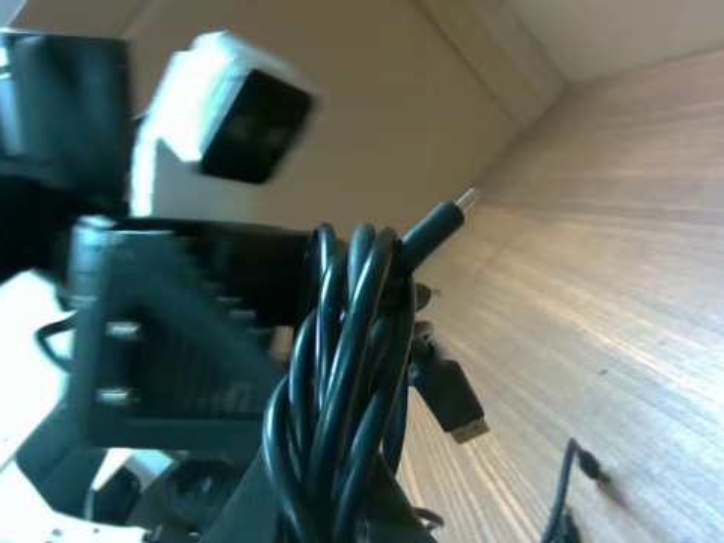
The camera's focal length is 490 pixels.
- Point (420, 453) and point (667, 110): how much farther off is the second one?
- 107 mm
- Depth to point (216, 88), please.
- 157 mm
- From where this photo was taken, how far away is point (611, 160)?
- 610 mm
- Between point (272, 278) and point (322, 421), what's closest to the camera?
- Point (322, 421)
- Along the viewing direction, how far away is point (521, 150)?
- 838 mm
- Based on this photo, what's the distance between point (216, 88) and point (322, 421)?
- 123 mm
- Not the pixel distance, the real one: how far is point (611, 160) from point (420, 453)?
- 415 mm
